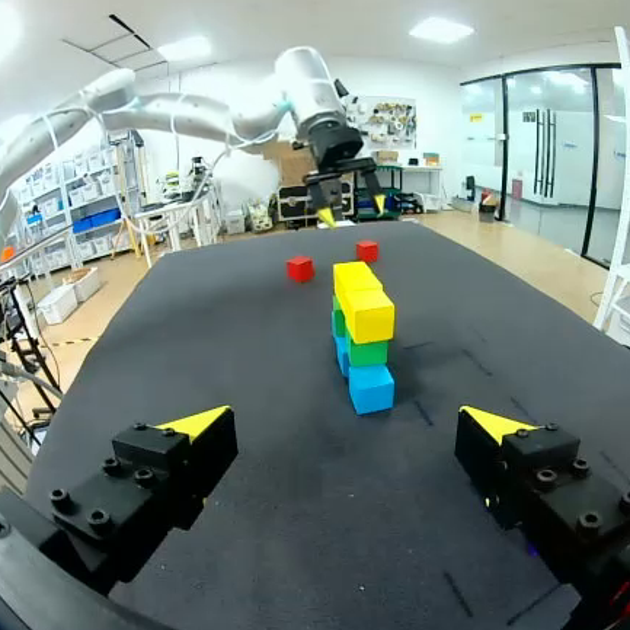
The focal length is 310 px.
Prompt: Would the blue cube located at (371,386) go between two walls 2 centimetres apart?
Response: No

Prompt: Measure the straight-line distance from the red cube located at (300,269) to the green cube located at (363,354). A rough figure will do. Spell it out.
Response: Twenty-seven centimetres

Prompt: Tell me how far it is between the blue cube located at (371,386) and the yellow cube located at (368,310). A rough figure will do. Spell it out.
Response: Six centimetres

